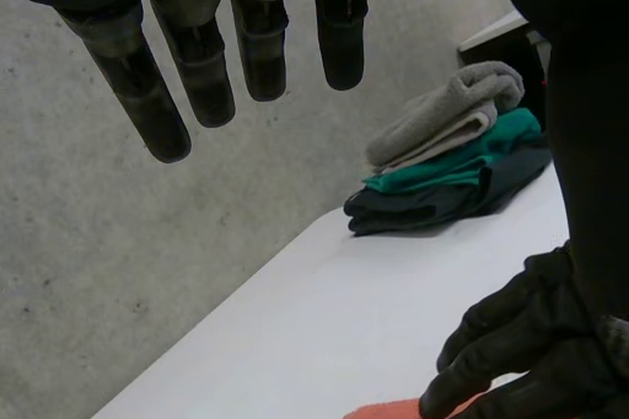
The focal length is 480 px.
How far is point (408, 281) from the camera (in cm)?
52.8
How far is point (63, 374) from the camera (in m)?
0.583
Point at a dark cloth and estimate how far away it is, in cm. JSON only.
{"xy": [376, 211], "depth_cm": 68.0}
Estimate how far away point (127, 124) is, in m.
0.691
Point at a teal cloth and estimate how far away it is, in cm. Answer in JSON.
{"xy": [458, 167], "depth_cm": 61.9}
